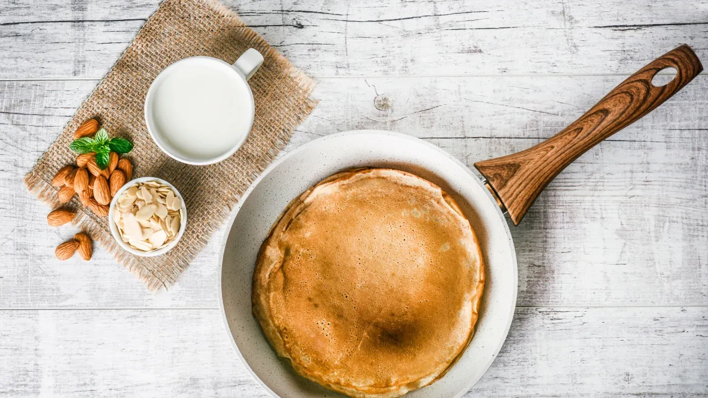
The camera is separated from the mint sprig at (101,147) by 474 mm.
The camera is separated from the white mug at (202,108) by 452 mm.
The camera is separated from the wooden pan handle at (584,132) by 435 mm.
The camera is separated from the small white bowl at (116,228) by 457 mm.
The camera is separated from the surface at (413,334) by 451 mm.
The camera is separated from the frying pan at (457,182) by 454 mm.
